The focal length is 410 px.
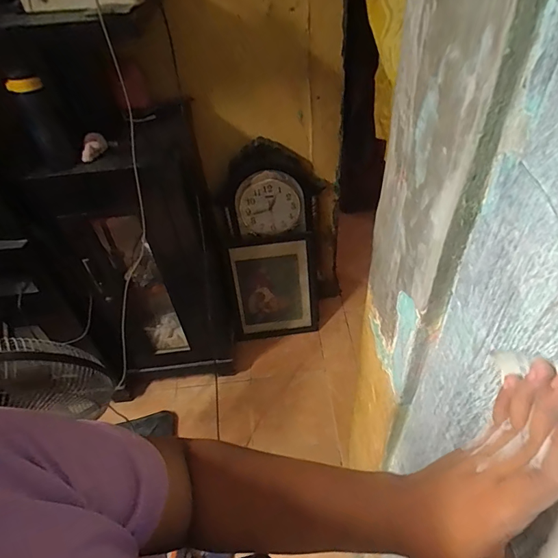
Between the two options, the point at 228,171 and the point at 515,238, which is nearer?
the point at 515,238

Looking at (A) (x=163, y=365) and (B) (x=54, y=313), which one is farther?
(A) (x=163, y=365)

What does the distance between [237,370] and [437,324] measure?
1.372 m

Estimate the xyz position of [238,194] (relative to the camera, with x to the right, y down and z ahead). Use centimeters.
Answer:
(-14.1, -29.0, 150.5)

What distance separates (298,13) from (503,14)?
118.5 centimetres

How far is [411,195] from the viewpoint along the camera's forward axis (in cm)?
39.9

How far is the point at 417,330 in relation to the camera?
15.96 inches

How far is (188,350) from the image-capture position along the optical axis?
1557mm

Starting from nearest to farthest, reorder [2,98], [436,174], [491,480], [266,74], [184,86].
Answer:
[491,480] < [436,174] < [2,98] < [184,86] < [266,74]

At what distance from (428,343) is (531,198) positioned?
0.684 ft

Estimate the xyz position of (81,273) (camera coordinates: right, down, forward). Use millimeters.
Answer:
(-560, -9, 1202)

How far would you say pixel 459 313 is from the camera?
1.156ft

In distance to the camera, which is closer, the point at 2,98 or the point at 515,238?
the point at 515,238

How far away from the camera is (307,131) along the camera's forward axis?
1.450m

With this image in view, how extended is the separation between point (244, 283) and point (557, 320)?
1.512 m

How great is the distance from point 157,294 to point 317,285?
26.25 inches

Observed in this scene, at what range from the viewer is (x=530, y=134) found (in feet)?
0.778

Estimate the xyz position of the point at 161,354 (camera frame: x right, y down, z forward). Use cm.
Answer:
(-43.9, 29.0, 154.0)

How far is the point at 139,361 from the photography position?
60.24 inches

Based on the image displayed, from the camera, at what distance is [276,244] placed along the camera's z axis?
1641 millimetres

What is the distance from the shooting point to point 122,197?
1077 millimetres

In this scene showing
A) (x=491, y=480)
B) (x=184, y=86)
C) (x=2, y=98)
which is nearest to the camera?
(x=491, y=480)

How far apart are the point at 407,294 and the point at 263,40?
3.530 ft
